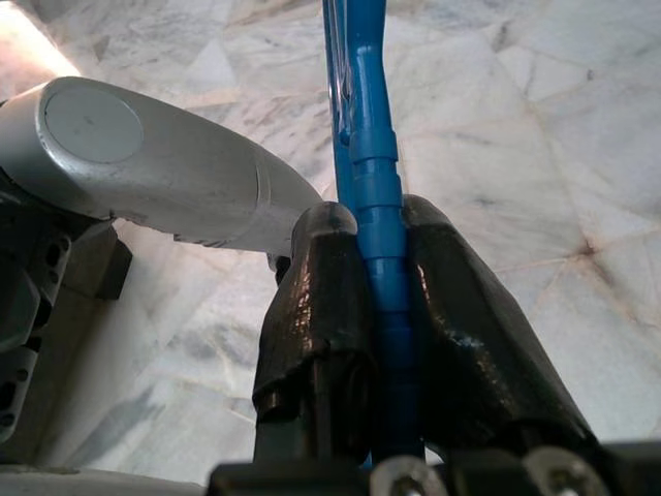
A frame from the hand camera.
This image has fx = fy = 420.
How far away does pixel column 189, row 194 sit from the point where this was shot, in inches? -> Approximately 10.5 in
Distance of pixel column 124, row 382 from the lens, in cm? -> Approximately 90.2 cm
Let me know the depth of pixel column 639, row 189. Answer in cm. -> Approximately 83.1 cm
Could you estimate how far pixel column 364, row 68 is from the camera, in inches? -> Approximately 3.3 in
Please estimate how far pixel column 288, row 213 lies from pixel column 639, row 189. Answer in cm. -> Approximately 82.4 cm
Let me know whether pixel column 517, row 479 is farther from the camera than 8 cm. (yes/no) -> No
